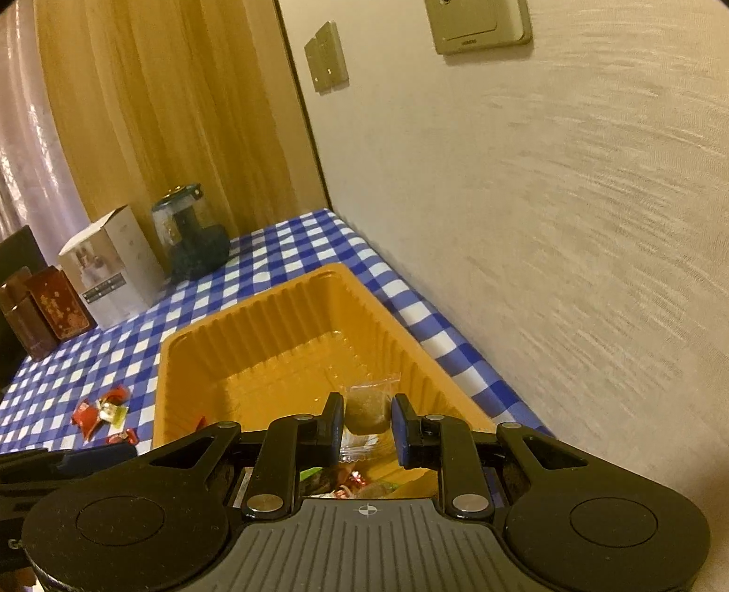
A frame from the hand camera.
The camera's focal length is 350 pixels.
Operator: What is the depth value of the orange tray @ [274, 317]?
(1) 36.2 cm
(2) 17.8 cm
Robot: (1) 36.2 cm
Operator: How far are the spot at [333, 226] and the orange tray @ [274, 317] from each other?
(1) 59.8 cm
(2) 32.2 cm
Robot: (2) 32.2 cm
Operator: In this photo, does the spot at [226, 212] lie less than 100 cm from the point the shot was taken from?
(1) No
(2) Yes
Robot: (2) Yes
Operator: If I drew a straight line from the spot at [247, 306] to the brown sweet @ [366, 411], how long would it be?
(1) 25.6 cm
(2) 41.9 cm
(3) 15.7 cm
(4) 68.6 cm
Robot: (1) 25.6 cm
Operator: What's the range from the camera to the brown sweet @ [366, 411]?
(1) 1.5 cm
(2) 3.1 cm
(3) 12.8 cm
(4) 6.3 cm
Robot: (3) 12.8 cm
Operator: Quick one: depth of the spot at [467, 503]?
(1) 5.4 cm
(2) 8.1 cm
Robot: (1) 5.4 cm
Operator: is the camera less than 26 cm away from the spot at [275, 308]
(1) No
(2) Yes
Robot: (1) No
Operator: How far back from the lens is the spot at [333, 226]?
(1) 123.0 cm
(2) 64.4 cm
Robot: (2) 64.4 cm
